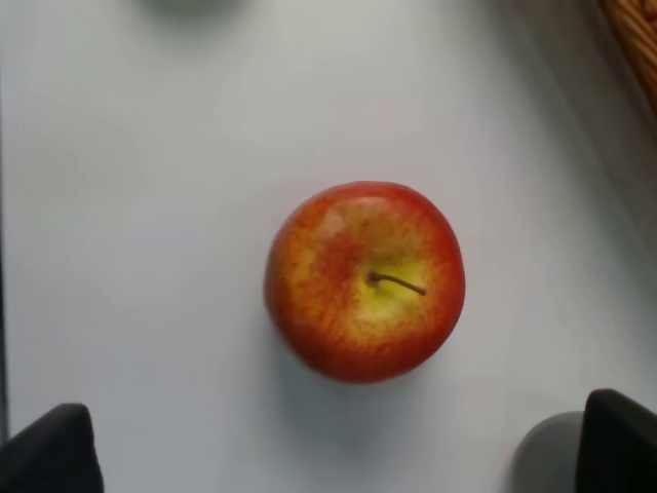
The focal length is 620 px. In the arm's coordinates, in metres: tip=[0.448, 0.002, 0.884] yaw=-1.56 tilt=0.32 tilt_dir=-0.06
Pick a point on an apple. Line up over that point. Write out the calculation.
Apple: at (365, 276)
Spot straight below the gripper: (331, 317)
Error right in the picture ≈ 0.013 m
Error up in the picture ≈ 0.013 m
Picture right, in the arm's axes = (cos(yaw), sin(yaw)) = (cos(-1.56), sin(-1.56)) = (0.011, -1.000)
Picture up, in the arm's axes = (-sin(yaw), cos(yaw)) = (1.000, 0.011)
Move = error right * picture right + error up * picture up = 0.013 * (0.011, -1.000) + 0.013 * (1.000, 0.011) = (0.013, -0.013) m
Target = tip + move = (0.448, 0.002) + (0.013, -0.013) = (0.461, -0.011) m
Distance to move = sqrt(0.013^2 + (-0.013)^2) = 0.018 m
Lined up before the move (within 0.02 m)? 0.018 < 0.02, so yes
